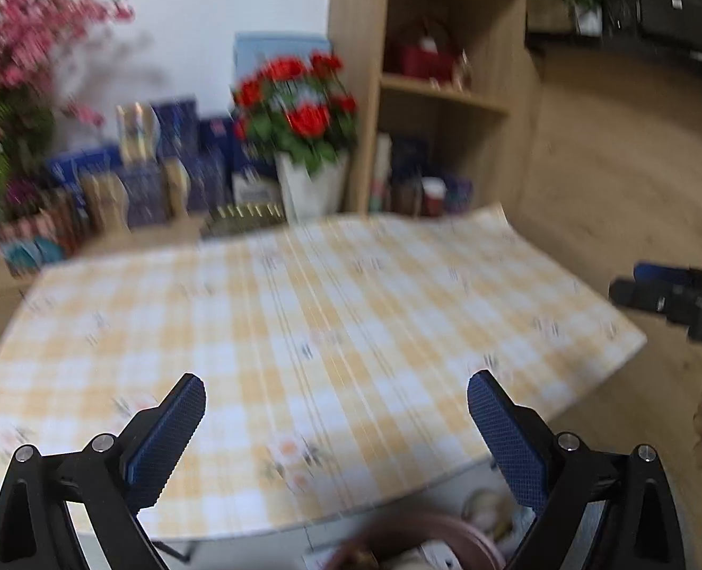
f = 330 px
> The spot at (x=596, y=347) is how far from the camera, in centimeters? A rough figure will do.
around 46 cm
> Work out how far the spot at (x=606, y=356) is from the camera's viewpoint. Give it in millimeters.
around 437 mm
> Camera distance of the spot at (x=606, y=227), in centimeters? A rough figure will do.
around 63 cm
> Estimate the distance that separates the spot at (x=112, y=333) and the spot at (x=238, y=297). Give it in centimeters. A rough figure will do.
around 21 cm
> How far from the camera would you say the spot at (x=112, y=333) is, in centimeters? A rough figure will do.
around 38 cm
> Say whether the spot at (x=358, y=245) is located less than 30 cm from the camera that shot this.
nope
